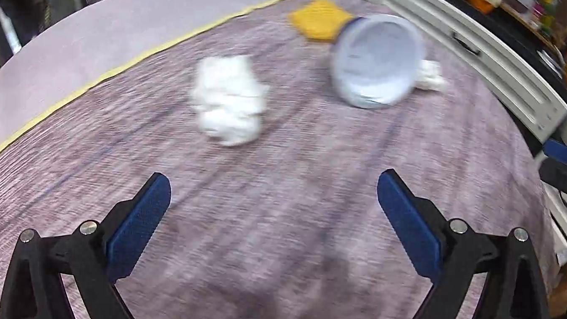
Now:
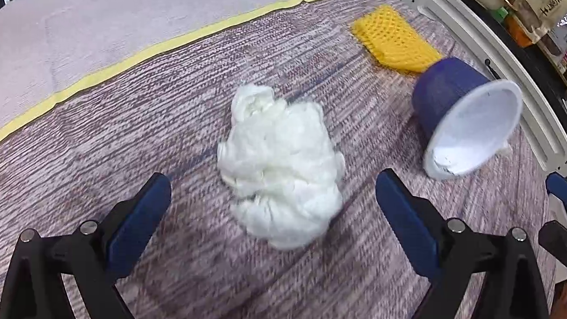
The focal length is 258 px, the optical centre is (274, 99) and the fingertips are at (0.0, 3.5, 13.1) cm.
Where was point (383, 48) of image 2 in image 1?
[313, 27]
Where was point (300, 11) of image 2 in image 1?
[253, 15]
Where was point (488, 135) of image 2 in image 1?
[394, 66]
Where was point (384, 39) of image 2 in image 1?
[314, 20]
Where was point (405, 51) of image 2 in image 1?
[331, 24]
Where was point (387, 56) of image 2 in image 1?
[316, 31]
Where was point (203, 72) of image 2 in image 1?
[183, 59]
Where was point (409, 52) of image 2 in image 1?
[334, 24]
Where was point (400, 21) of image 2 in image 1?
[331, 7]
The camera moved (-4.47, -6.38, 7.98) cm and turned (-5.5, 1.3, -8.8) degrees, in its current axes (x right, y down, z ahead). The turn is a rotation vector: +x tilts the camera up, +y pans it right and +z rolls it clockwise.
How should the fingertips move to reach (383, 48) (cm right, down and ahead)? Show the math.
Match in image 1: (313, 27)
Lens distortion: too large to triangulate
Depth ≈ 22.3 cm
Right of the camera ≈ 10.2 cm
Down from the camera ≈ -4.8 cm
Offset = (right, down, depth) - fingertips = (10.2, -4.8, 22.3) - (0.0, 3.5, 13.1) = (10.2, -8.3, 9.2) cm
Would closing now pinch that exact spot? no
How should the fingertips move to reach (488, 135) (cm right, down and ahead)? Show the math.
Match in image 1: (394, 66)
Lens distortion: too large to triangulate
Depth ≈ 15.8 cm
Right of the camera ≈ 17.8 cm
Down from the camera ≈ 3.0 cm
Offset = (right, down, depth) - fingertips = (17.8, 3.0, 15.8) - (0.0, 3.5, 13.1) = (17.8, -0.5, 2.7) cm
Would closing now pinch that exact spot? no
